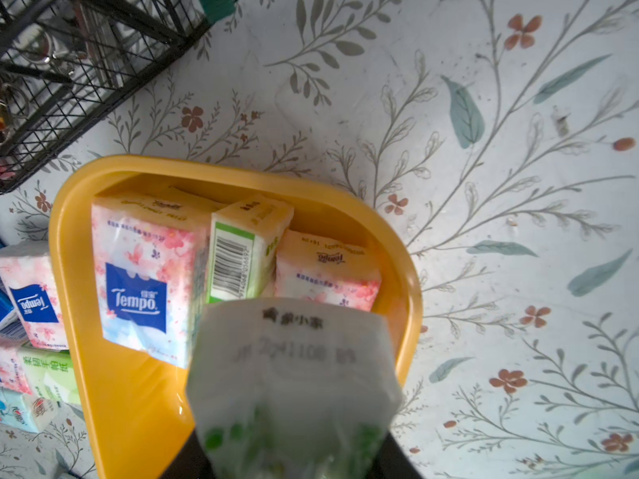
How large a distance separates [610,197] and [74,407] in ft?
1.51

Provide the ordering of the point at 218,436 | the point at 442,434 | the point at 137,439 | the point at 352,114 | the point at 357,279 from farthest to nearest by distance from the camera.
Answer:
the point at 442,434 > the point at 137,439 > the point at 352,114 > the point at 357,279 > the point at 218,436

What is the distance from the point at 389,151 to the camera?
15.4cm

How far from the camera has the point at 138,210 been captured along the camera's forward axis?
114 millimetres

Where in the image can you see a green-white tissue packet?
[295, 365]

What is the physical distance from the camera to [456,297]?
0.18m

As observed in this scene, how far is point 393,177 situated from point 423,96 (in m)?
0.04

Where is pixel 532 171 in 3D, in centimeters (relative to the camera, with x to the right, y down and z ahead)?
(11.0, -3.4, 15.1)

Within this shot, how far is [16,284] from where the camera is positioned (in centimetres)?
17.4

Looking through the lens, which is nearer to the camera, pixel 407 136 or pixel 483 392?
pixel 407 136

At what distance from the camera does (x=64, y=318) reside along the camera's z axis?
0.405 ft

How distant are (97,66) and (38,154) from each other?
8.5 centimetres

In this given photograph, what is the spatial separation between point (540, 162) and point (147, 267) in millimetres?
201

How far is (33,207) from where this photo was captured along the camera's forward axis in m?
0.19

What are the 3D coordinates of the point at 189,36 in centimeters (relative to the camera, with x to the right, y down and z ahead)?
(-7.1, -10.2, 13.6)

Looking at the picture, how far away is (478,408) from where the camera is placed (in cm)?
20.4

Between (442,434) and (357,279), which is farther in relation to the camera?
(442,434)

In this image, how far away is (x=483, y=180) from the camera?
155mm
